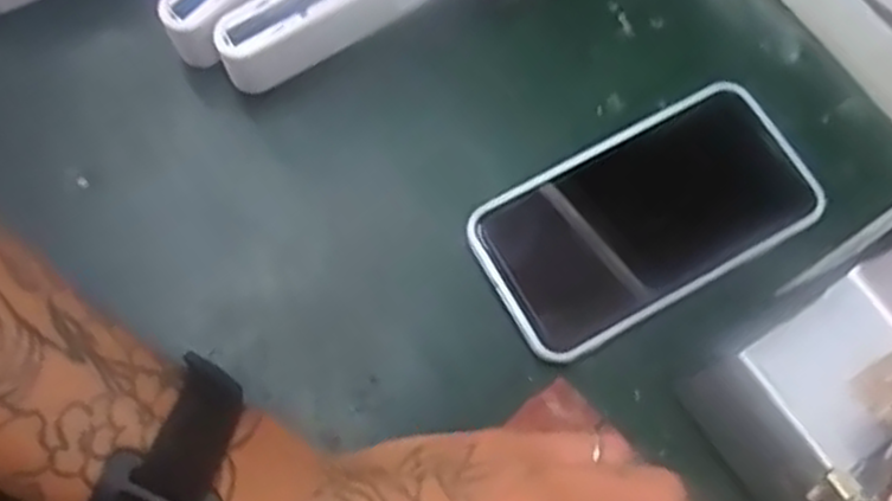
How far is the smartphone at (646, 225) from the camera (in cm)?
39.4
